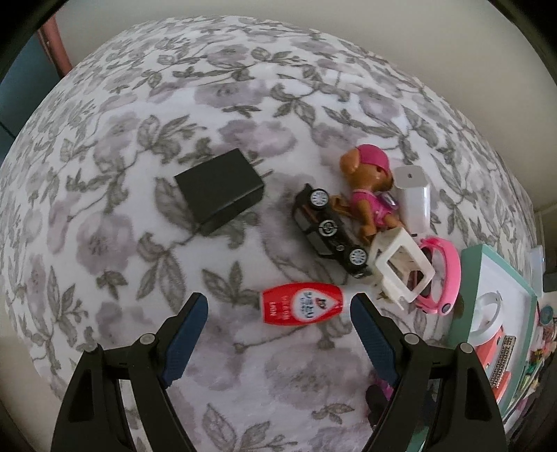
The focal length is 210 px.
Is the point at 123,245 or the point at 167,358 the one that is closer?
the point at 167,358

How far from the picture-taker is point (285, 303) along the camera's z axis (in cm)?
12.4

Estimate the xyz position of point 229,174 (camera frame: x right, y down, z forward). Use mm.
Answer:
(-32, -43, 134)

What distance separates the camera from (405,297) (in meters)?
0.13

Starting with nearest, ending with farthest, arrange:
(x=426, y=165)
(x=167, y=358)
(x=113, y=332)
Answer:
(x=167, y=358) < (x=113, y=332) < (x=426, y=165)

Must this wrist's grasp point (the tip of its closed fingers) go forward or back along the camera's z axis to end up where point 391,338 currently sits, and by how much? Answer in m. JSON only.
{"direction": "back", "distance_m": 0.060}

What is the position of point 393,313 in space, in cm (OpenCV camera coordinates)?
(9.5, 6.0, 14.9)

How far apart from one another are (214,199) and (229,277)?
0.05 m

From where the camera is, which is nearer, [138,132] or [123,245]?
[123,245]

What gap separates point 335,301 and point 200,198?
0.11 m

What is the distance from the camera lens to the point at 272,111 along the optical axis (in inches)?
7.15

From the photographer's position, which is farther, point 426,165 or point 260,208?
point 426,165

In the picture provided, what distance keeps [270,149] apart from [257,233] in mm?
74

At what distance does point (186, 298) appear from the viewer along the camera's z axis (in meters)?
0.14

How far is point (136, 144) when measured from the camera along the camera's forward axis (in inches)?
6.28

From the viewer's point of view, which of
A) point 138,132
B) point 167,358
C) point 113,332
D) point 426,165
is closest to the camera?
point 167,358

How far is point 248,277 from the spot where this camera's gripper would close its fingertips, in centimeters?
2.6

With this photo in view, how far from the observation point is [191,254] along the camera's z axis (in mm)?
144

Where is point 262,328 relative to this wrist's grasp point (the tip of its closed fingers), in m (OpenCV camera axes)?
(-0.010, 0.026, 0.007)

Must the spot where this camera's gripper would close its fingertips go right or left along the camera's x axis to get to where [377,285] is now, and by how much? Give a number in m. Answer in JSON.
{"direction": "right", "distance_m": 0.068}

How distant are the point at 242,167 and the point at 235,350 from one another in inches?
4.91

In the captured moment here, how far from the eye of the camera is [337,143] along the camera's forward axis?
18.0 centimetres

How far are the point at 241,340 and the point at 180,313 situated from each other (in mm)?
61

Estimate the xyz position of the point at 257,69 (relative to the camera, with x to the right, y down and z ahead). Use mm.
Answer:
(-24, -205, 198)

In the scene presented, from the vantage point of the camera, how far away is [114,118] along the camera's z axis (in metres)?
0.16

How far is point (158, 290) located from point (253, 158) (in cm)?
12.7

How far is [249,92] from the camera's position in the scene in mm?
180
